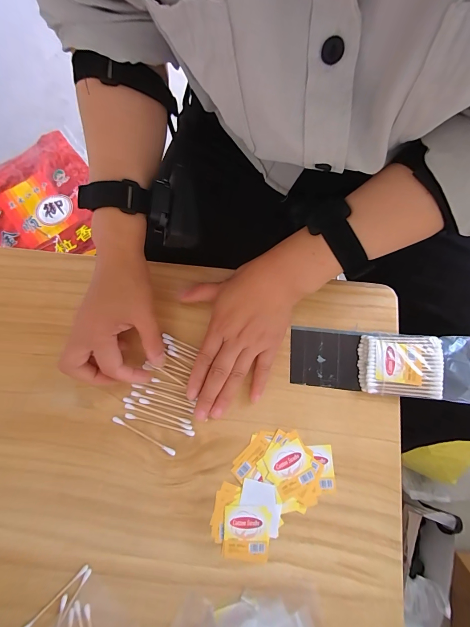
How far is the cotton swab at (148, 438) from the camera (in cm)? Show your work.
Edge pixels: (112, 417), (175, 454)
True size ≈ 7.2 cm
Apparent size = √((175 - 112)² + (454 - 417)²) = 73 px
Focal length ≈ 290 px
Depth = focal length × true size / apparent size = 290 × 7.2 / 73 = 28.6 cm
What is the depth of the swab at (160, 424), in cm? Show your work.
Edge pixels: (124, 414), (194, 434)
True size ≈ 7.2 cm
Apparent size = √((194 - 124)² + (434 - 414)²) = 73 px
Depth = focal length × true size / apparent size = 290 × 7.2 / 73 = 28.6 cm
